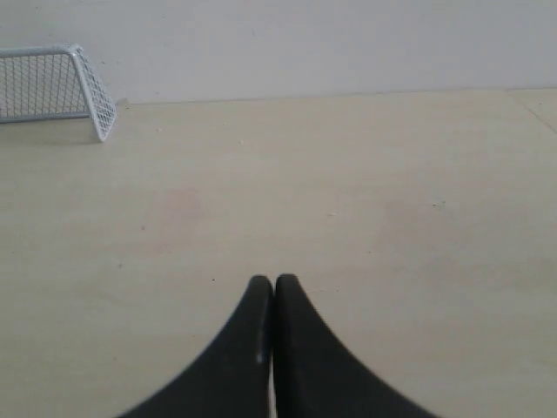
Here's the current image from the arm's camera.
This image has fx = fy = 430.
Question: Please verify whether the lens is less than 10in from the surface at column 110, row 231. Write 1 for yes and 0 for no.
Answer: 0

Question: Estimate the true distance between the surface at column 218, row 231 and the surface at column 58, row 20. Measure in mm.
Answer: 403

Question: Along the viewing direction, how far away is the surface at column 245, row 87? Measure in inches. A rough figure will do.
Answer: 25

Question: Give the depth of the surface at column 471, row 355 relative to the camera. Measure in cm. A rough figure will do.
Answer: 29

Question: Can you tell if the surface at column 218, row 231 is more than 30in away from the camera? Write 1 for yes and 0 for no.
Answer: 0

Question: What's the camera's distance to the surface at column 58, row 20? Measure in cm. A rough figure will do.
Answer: 59

